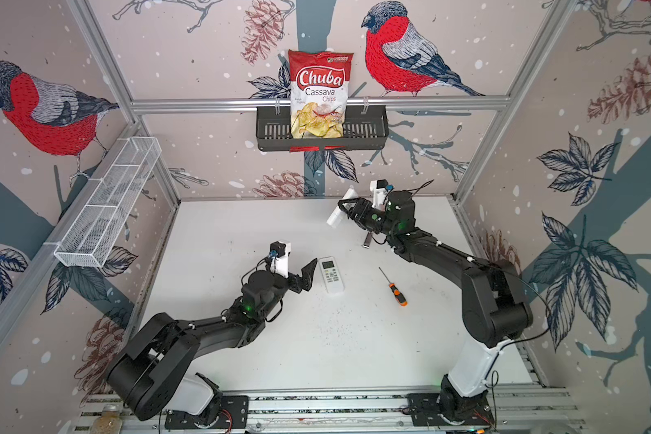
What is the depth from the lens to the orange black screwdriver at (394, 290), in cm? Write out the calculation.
Edge pixels: (384, 273), (405, 306)
Physical size ≈ 12.6 cm
Size in pixels = √((405 - 384)² + (306 - 273)²) = 39 px
Focal length ≈ 300 px
Distance from the camera = focal length · physical size / size in pixels = 300 · 12.6 / 39 = 96.9 cm
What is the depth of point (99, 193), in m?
0.777
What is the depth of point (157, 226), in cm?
117.5
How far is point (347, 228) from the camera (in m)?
0.893
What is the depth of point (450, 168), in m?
1.181
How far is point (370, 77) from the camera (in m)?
0.926
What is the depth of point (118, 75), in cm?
86.8
